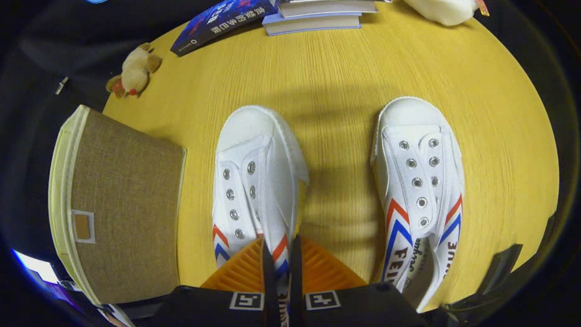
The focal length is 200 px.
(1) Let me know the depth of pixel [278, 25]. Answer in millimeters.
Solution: Around 268mm.
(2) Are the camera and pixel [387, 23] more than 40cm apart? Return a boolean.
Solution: False
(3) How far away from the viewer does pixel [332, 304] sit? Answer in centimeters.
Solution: Around 5.6cm.
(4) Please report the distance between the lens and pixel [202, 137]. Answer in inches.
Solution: Around 10.9in.
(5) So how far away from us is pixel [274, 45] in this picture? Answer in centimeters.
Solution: Around 28.7cm.
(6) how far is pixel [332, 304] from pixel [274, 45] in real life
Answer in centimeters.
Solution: Around 36.9cm.
